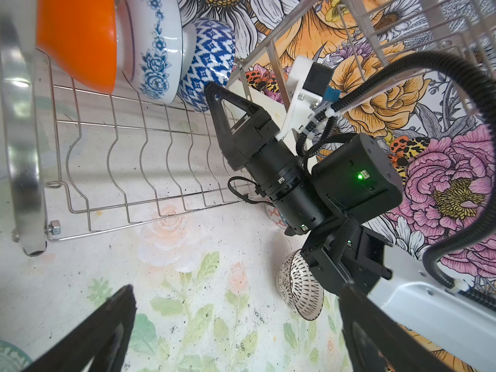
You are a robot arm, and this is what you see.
My fingers need to get to the orange bowl near [75, 24]. Left or right, up or down, forward or back, by how much each?
(A) 5.0 inches left, 4.6 inches up, 5.5 inches forward
(B) 5.0 inches left, 4.6 inches down, 5.5 inches forward
(C) 5.0 inches right, 4.6 inches down, 5.5 inches forward
(D) 5.0 inches right, 4.6 inches up, 5.5 inches forward
(A)

Distance, please: fingertips to the dish rack near [135, 142].
(A) 18.6 inches
(B) 10.6 inches
(B)

